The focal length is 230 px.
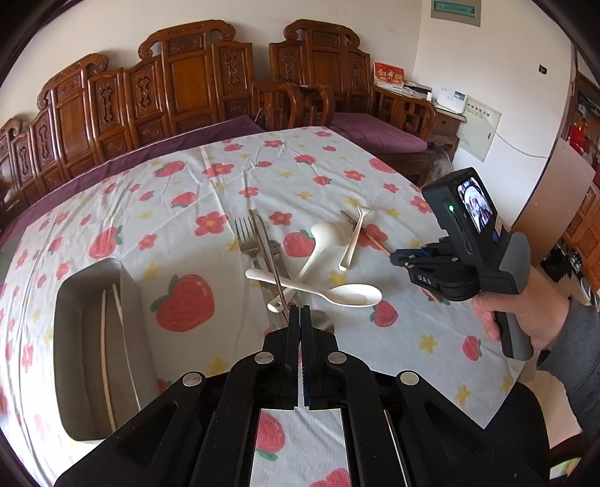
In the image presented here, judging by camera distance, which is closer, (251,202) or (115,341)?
(115,341)

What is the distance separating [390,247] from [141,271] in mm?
362

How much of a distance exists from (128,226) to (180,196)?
116mm

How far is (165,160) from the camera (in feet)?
1.637

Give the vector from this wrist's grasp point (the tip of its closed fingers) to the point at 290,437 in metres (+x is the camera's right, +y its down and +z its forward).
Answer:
(-0.009, 0.130, 0.030)

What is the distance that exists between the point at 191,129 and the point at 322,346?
1273 mm

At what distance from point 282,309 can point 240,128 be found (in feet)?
3.217

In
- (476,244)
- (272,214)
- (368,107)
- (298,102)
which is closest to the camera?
(476,244)

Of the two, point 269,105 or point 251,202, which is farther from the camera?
point 269,105

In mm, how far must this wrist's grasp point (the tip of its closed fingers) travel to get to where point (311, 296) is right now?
133

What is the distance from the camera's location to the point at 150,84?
0.735 meters

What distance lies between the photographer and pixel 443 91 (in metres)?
1.145

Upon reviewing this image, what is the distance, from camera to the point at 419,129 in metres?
1.065

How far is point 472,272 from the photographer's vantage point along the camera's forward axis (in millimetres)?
160

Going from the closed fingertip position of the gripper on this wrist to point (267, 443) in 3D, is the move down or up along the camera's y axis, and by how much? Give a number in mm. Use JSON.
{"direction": "down", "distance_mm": 135}

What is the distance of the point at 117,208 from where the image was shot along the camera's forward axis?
36.3cm

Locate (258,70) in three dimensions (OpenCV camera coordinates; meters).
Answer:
(-0.232, -1.031, 0.971)

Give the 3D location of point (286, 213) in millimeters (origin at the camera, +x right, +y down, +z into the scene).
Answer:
(-21, -66, 360)

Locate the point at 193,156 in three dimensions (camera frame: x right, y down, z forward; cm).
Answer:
(-26.9, -24.9, 50.3)

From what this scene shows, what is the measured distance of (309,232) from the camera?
33.3cm

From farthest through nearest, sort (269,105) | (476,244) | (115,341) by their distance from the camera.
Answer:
(269,105) > (115,341) > (476,244)

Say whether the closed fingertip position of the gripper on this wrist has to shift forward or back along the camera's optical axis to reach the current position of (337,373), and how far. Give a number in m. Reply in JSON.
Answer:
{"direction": "back", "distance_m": 0.058}

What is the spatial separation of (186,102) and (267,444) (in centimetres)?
132.6

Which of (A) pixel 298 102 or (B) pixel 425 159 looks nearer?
(A) pixel 298 102

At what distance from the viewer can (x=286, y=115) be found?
2.496 ft

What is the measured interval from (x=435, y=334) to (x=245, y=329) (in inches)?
8.72

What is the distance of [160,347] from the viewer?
20.6cm
